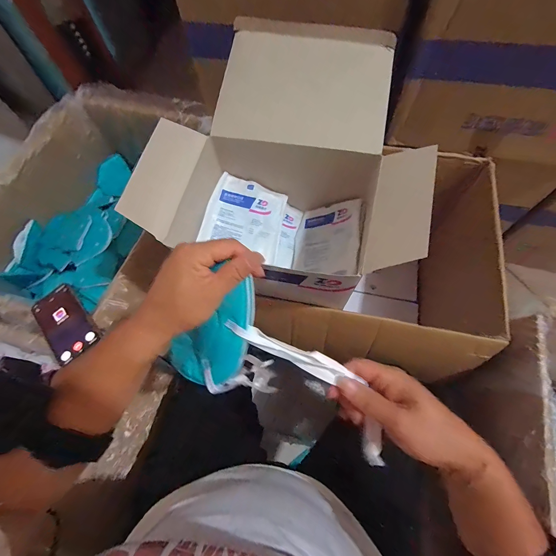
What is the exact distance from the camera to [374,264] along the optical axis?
1.121 ft

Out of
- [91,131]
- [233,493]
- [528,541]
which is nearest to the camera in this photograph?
[528,541]

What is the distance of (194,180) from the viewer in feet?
1.39

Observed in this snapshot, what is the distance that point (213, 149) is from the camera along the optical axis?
1.486ft

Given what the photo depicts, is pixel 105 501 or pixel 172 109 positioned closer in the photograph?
pixel 105 501

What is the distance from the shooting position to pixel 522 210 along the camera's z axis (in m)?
0.75

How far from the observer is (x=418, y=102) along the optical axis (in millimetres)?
553

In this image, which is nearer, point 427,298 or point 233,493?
point 233,493

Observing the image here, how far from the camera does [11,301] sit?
1.741 ft

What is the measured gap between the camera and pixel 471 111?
550mm

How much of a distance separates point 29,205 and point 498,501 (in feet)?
3.40

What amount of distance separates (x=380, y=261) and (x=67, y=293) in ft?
1.75

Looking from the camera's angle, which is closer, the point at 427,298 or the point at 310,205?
the point at 310,205

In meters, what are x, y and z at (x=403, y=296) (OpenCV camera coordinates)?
(0.380, 0.056, 0.855)

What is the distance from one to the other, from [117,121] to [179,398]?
2.681 ft

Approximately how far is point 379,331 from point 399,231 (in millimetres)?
218

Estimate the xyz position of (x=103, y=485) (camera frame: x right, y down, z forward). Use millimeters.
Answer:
(-293, 348, 474)

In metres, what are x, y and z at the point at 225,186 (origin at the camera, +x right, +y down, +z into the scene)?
(-0.094, -0.164, 0.504)

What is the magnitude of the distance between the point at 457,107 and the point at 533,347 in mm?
460

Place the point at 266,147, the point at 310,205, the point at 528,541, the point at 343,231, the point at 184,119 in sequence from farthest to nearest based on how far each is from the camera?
the point at 184,119, the point at 310,205, the point at 343,231, the point at 266,147, the point at 528,541

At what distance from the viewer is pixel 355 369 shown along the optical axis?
0.874 feet

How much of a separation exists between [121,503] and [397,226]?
617 millimetres

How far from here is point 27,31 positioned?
111.5 centimetres
